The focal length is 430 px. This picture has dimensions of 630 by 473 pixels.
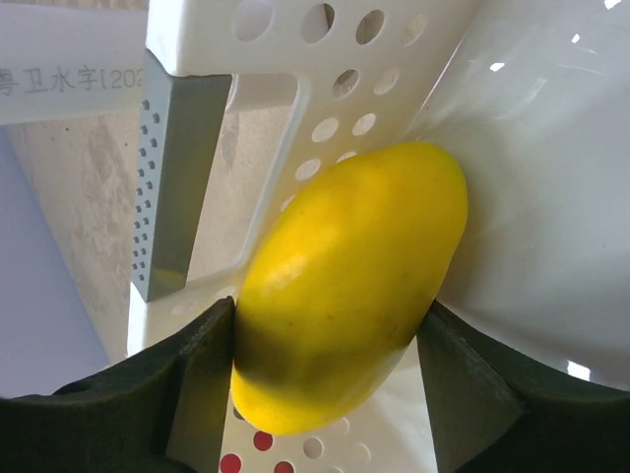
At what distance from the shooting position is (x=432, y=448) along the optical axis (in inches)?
3.41

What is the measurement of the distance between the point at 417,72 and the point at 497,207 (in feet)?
0.150

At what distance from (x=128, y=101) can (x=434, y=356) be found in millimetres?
98

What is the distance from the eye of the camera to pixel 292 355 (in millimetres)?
120

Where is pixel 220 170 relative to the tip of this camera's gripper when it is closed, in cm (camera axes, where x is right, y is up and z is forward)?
(-5.7, 6.5, 9.4)

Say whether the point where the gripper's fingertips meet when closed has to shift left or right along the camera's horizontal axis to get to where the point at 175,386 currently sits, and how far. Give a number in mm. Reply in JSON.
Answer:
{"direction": "left", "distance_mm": 30}

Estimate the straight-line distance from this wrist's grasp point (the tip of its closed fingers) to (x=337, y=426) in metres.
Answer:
0.068

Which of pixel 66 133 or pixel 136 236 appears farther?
pixel 66 133

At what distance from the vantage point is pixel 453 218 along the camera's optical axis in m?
0.120

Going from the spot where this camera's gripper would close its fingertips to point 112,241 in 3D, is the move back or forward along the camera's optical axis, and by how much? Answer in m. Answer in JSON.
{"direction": "forward", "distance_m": 0.286}

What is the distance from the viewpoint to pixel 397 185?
0.114 metres

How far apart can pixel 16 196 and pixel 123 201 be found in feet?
1.402

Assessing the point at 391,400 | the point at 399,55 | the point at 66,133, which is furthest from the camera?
the point at 66,133

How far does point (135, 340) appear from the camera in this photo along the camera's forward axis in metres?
0.156

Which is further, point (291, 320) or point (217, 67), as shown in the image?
point (291, 320)

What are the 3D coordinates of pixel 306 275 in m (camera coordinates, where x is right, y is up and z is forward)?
(-0.002, -0.010, 0.113)

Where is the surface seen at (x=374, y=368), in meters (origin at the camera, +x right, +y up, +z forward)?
(0.018, -0.039, 0.127)

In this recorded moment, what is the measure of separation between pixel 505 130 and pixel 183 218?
3.55 inches

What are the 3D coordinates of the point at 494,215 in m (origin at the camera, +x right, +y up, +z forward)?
(0.054, 0.006, 0.126)

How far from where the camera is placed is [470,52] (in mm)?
116

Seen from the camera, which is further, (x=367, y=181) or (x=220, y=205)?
(x=220, y=205)

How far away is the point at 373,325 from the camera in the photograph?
11.7 cm

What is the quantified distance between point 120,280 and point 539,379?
45.4 centimetres

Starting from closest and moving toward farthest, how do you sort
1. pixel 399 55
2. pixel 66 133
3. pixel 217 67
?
pixel 217 67
pixel 399 55
pixel 66 133

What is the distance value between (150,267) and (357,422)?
121mm

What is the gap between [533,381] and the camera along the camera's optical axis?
0.250 ft

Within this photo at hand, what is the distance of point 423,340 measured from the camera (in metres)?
0.104
